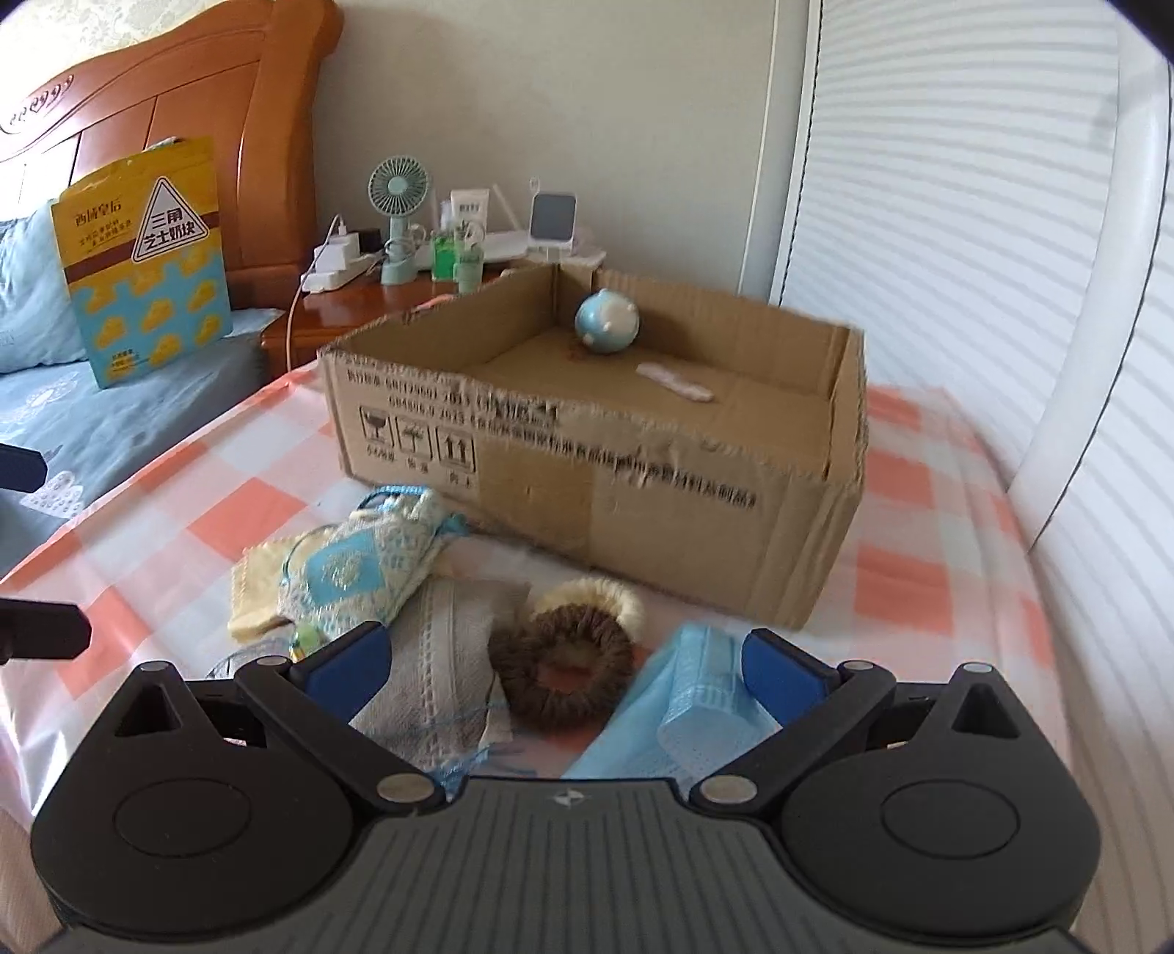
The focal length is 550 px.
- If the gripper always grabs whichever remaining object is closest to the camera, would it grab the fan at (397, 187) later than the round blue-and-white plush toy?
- Yes
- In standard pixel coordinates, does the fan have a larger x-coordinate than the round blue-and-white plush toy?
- No
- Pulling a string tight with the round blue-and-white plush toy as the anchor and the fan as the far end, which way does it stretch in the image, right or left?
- Left
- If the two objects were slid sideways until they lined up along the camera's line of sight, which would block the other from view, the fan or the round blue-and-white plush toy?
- The round blue-and-white plush toy
